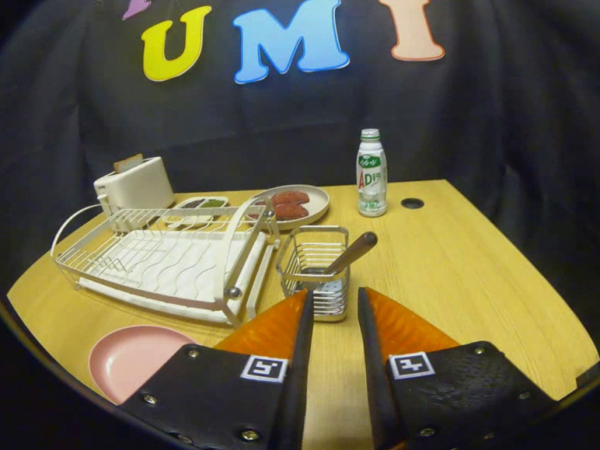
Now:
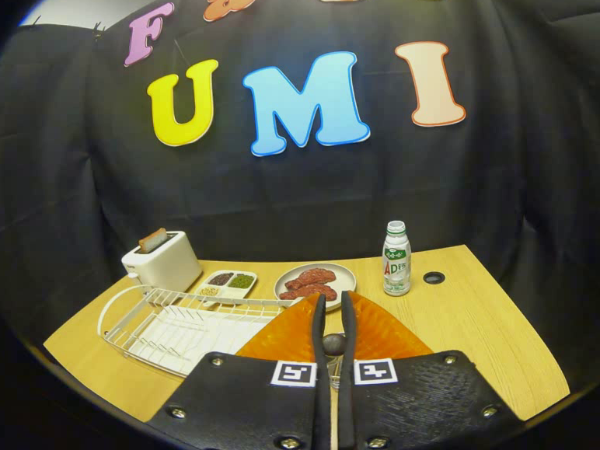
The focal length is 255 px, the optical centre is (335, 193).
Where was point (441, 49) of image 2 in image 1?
[423, 0]
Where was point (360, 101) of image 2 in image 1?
[341, 35]
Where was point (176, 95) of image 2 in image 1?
[168, 37]
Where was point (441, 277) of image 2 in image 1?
[421, 204]
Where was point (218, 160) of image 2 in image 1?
[201, 91]
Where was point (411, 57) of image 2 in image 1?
[393, 4]
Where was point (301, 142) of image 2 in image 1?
[283, 69]
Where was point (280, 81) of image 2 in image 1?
[267, 20]
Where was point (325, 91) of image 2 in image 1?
[309, 26]
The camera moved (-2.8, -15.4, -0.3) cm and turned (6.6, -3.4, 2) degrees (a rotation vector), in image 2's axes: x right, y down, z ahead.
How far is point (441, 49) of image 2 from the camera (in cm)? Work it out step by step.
Match in image 1: (423, 0)
Lens distortion: too large to triangulate
Depth by eye: about 57.6 cm
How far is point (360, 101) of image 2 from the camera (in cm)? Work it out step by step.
Match in image 1: (341, 35)
Lens distortion: too large to triangulate
Depth by eye: about 63.8 cm
